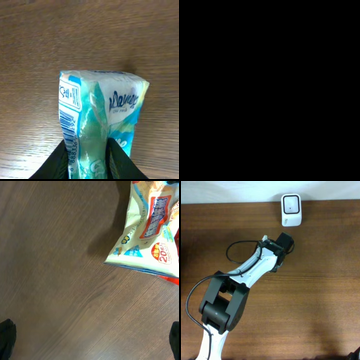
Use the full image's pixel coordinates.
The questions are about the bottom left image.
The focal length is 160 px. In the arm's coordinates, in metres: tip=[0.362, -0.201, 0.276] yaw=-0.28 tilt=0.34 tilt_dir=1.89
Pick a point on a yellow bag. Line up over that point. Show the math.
Yellow bag: at (158, 231)
Spot straight below the gripper: (116, 267)
Error right in the picture ~ 0.071 m
Error up in the picture ~ 0.075 m
Picture right, in the arm's axes = (cos(yaw), sin(yaw)) = (cos(-0.28), sin(-0.28)) = (0.961, -0.276)
Picture up, in the arm's axes = (-sin(yaw), cos(yaw)) = (0.276, 0.961)
Move = error right * picture right + error up * picture up = 0.071 * (0.961, -0.276) + 0.075 * (0.276, 0.961) = (0.089, 0.052) m
Target = tip + move = (0.362, -0.201) + (0.089, 0.052) = (0.451, -0.149) m
Distance to move = sqrt(0.089**2 + 0.052**2) = 0.103 m
Lined up before moving (within 0.02 m)? 0.103 >= 0.02, so no
